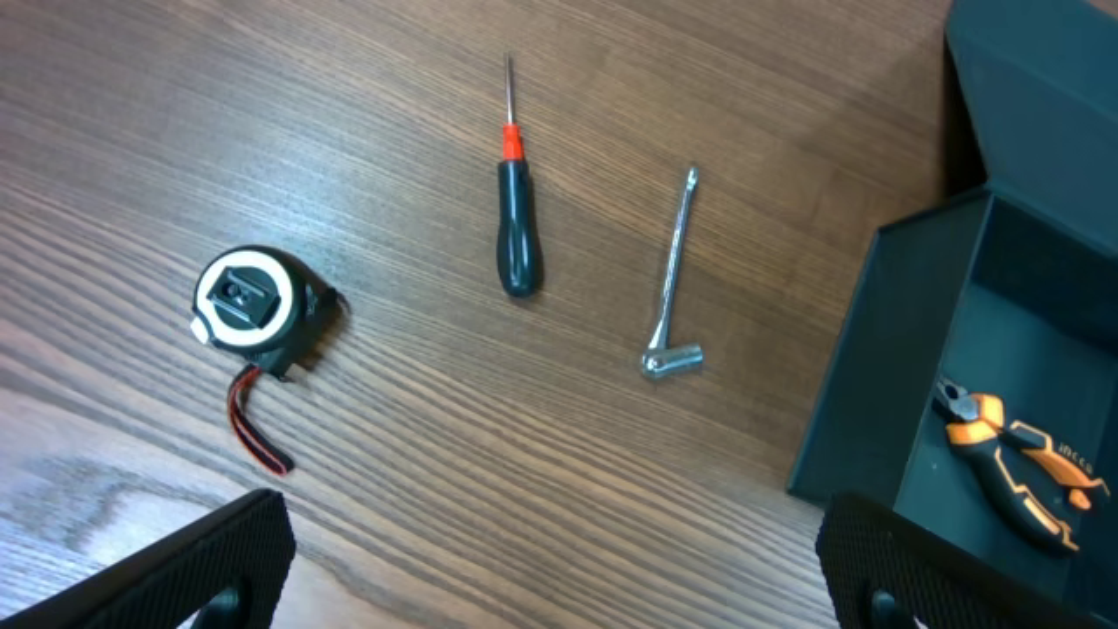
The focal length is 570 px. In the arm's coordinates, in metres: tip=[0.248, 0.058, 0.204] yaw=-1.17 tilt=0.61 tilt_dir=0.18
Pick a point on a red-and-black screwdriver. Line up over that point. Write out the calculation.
Red-and-black screwdriver: pixel (517, 241)
Where the gripper would land: (496, 429)
Gap right in the picture ≈ 0.008 m
Gap up in the picture ≈ 0.101 m
Picture right, in the arm's axes = (cos(yaw), sin(yaw)) = (cos(-1.17), sin(-1.17)) = (0.390, -0.921)
Picture up, in the arm's axes = (-sin(yaw), cos(yaw)) = (0.921, 0.390)
Move = gap right * picture right + gap up * picture up = 0.008 * (0.390, -0.921) + 0.101 * (0.921, 0.390) = (0.096, 0.032) m
Goal = tip + move = (0.248, 0.058) + (0.096, 0.032) = (0.344, 0.090) m
Length of the move = sqrt(0.096^2 + 0.032^2) = 0.101 m
Already lined up (within 0.02 m)? 0.101 >= 0.02, so no
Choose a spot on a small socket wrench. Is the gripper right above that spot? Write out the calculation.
Small socket wrench: pixel (666, 360)
Where the gripper would land: (496, 429)
Gap right in the picture ≈ 0.093 m
Gap up in the picture ≈ 0.039 m
Picture right, in the arm's axes = (cos(yaw), sin(yaw)) = (cos(-1.17), sin(-1.17)) = (0.390, -0.921)
Picture up, in the arm's axes = (-sin(yaw), cos(yaw)) = (0.921, 0.390)
Move = gap right * picture right + gap up * picture up = 0.093 * (0.390, -0.921) + 0.039 * (0.921, 0.390) = (0.072, -0.070) m
Goal = tip + move = (0.248, 0.058) + (0.072, -0.070) = (0.320, -0.012) m
Length of the move = sqrt(0.072^2 + (-0.070)^2) = 0.100 m
Lined up (within 0.02 m)? 0.100 >= 0.02, so no
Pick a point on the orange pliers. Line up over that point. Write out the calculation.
Orange pliers: pixel (980, 430)
Where the gripper would land: (496, 429)
Gap right in the picture ≈ 0.286 m
Gap up in the picture ≈ -0.001 m
Picture right, in the arm's axes = (cos(yaw), sin(yaw)) = (cos(-1.17), sin(-1.17)) = (0.390, -0.921)
Picture up, in the arm's axes = (-sin(yaw), cos(yaw)) = (0.921, 0.390)
Move = gap right * picture right + gap up * picture up = 0.286 * (0.390, -0.921) + (-0.001) * (0.921, 0.390) = (0.111, -0.264) m
Goal = tip + move = (0.248, 0.058) + (0.111, -0.264) = (0.359, -0.206) m
Length of the move = sqrt(0.111^2 + (-0.264)^2) = 0.286 m
Already lined up (within 0.02 m)? 0.286 >= 0.02, so no
